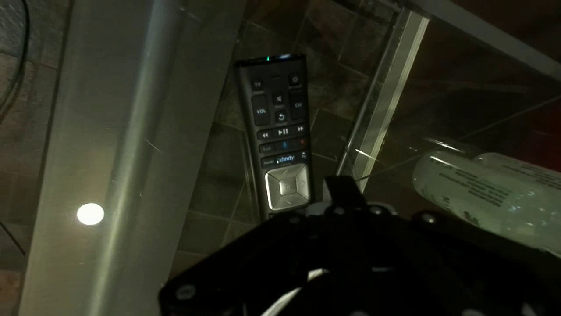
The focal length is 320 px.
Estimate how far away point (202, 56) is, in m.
0.230
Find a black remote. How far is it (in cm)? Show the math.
Pixel: (271, 76)
Endpoints: (248, 140), (308, 132)
Apparent span = sqrt((308 - 248)**2 + (140 - 132)**2) = 61 px
Actual span ~ 4.4 cm
Depth = focal length * actual span / apparent span = 320 * 4.4 / 61 = 23.1 cm
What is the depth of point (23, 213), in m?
0.903
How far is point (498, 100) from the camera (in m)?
0.334
